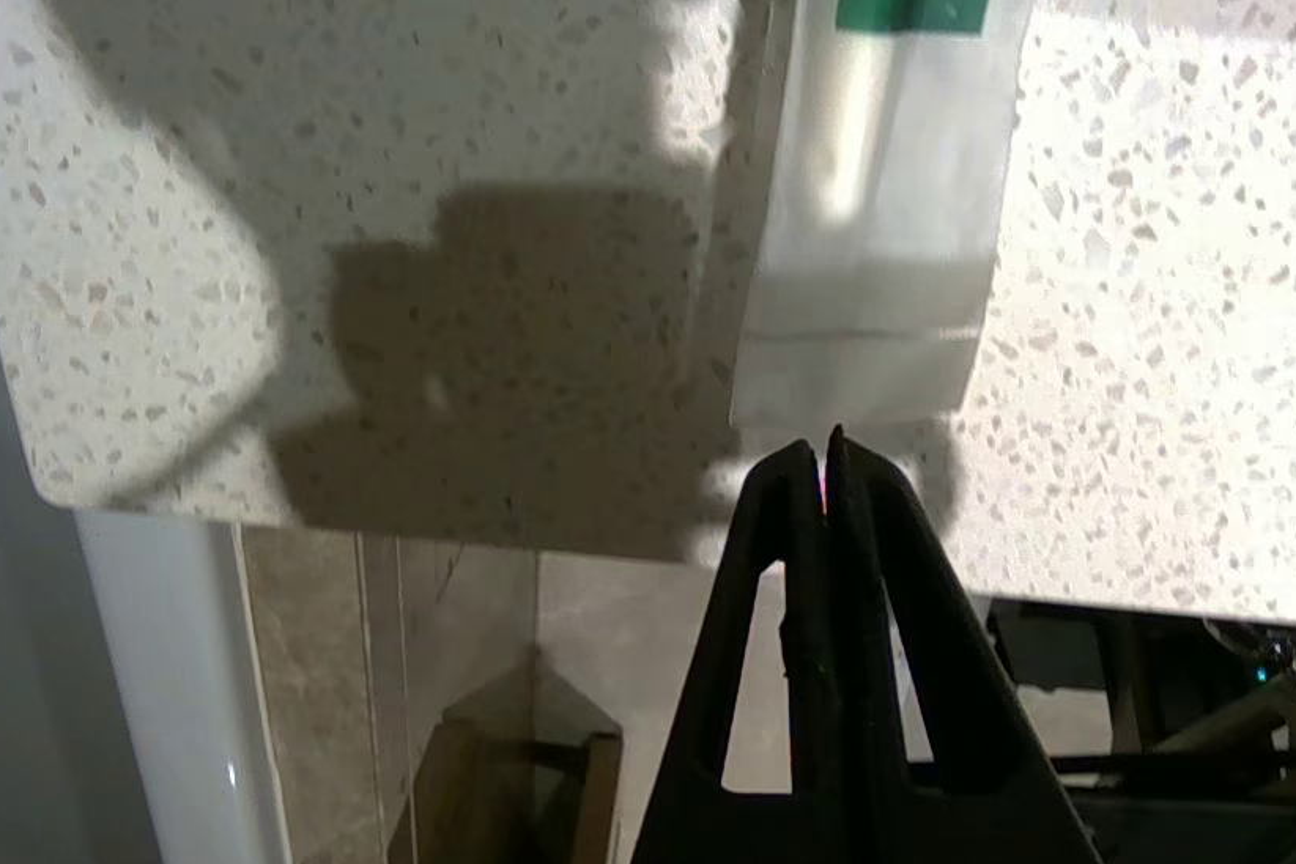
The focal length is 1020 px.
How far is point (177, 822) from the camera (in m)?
0.602
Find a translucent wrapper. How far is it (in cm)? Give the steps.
Position in the image: (866, 306)
Endpoints: (775, 168), (1000, 206)
Apparent span = sqrt((1000 - 775)^2 + (206 - 168)^2) = 228 px
Physical span: about 3.5 cm
Distance = focal length * physical span / apparent span = 1020 * 3.5 / 228 = 15.7 cm
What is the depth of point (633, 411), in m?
0.218
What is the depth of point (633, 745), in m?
1.290
